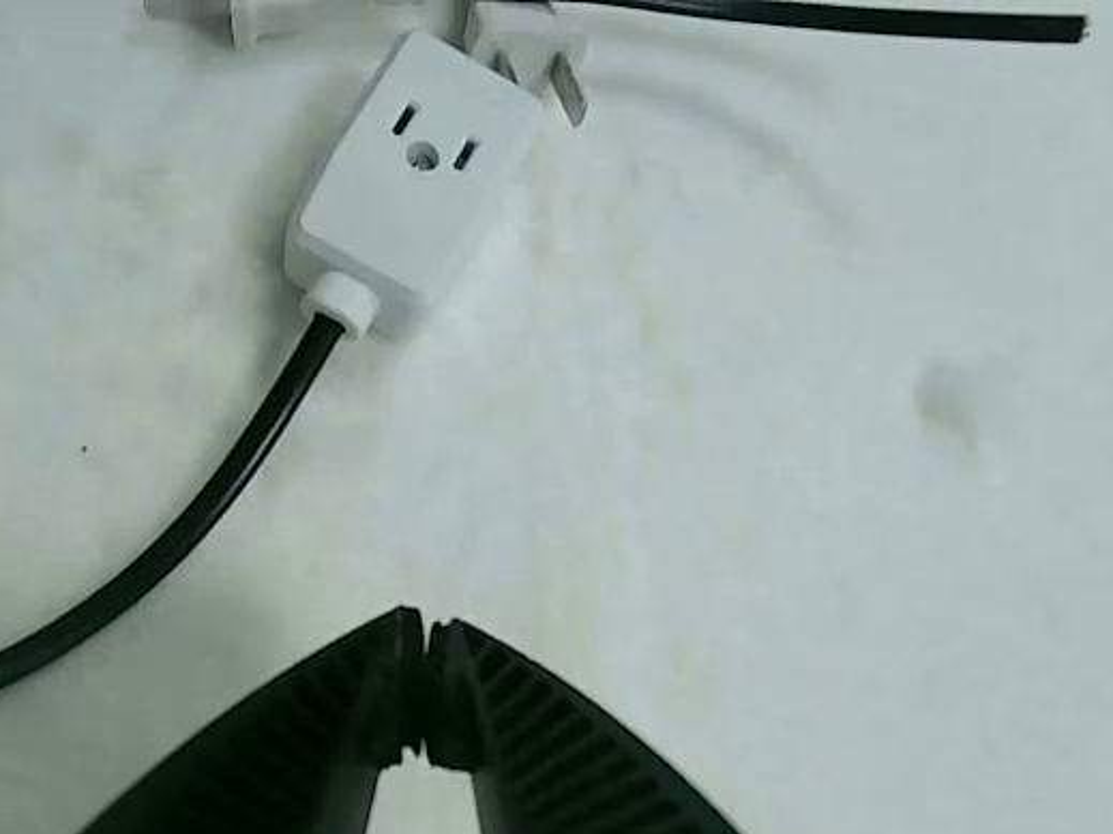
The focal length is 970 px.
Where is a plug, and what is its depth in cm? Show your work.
Pixel: (389, 224)
Edges: (332, 151), (479, 239)
Apparent size = √((479 − 332)² + (239 − 151)²) = 171 px
Actual size ≈ 2.8 cm
Depth = focal length × actual size ÷ apparent size = 970 × 2.8 ÷ 171 = 15.9 cm
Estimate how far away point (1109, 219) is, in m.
0.228
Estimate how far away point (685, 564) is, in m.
0.178
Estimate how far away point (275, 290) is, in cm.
17.1
